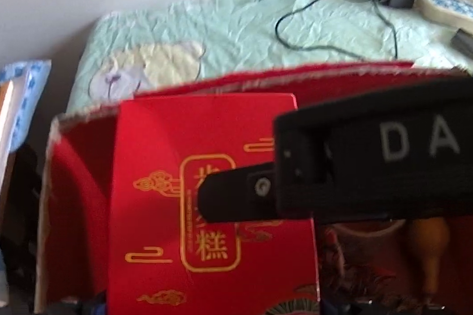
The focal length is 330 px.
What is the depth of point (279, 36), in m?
0.43
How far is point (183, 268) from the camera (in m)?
0.12
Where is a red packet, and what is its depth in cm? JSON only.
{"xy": [222, 298], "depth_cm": 11.2}
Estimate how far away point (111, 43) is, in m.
0.46
